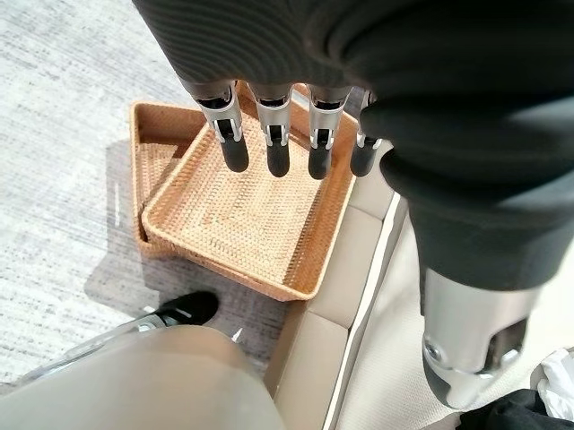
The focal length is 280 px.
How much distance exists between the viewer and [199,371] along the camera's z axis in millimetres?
149

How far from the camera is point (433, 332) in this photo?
0.259 ft

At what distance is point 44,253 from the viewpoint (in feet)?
1.732

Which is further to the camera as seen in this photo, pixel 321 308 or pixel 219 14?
pixel 321 308

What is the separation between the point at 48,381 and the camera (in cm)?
12.5

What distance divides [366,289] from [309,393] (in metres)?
0.186

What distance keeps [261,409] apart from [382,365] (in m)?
0.287

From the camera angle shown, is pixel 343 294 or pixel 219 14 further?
pixel 343 294

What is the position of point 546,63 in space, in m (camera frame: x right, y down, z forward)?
(0.035, -0.024, 0.039)

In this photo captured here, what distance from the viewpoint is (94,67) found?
0.634 metres

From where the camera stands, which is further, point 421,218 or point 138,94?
point 138,94

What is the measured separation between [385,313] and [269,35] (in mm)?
436

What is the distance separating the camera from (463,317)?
0.226 feet

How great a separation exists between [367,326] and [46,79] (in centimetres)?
81.5

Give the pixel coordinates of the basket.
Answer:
(225, 265)

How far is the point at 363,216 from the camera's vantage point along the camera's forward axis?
0.542m

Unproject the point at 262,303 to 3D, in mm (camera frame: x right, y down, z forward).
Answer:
(-78, 173, 668)

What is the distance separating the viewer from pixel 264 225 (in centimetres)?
57.4
